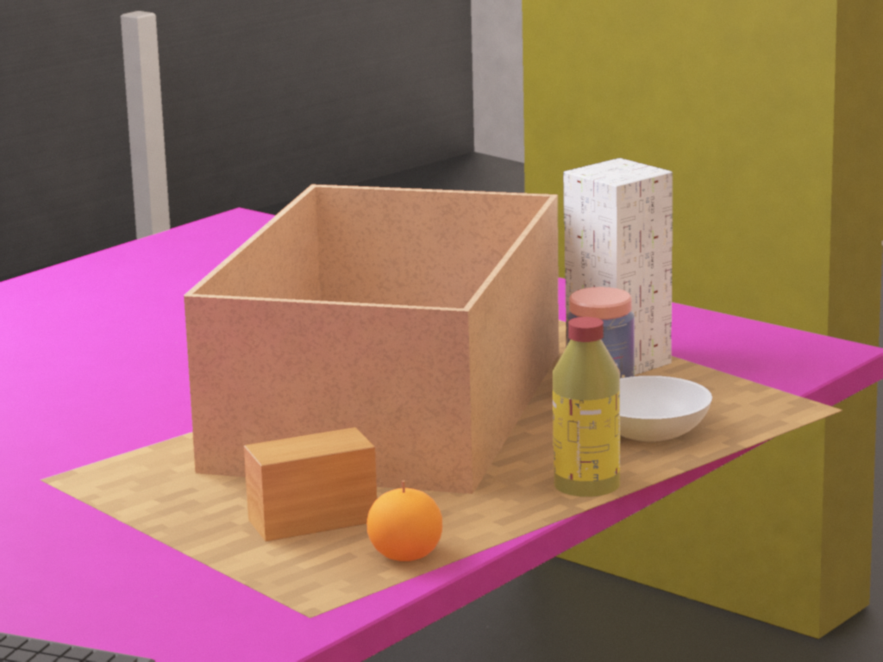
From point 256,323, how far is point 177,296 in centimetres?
58.6

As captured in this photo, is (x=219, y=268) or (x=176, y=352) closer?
(x=219, y=268)

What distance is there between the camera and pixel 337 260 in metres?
2.390

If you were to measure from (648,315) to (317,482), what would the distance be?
1.625 ft

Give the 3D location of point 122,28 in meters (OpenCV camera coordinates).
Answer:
(-0.743, -0.705, 5.318)

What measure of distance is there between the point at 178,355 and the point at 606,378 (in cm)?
59.2

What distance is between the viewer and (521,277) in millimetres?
2166

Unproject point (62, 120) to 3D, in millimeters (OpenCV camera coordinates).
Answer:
(-902, -502, 5443)

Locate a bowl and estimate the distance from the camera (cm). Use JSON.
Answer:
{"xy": [660, 407], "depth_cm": 218.1}

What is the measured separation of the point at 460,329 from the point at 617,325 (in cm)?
26.3

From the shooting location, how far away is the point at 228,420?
6.747ft

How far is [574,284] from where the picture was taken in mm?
2301

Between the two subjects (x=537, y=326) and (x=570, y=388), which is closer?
(x=570, y=388)

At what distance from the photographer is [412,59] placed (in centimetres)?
619.0

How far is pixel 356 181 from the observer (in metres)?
6.144

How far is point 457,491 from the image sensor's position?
202.2 centimetres

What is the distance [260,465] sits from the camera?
75.23 inches

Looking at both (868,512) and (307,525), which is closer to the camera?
(307,525)

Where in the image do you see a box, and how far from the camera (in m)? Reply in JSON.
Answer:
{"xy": [623, 246], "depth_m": 2.245}
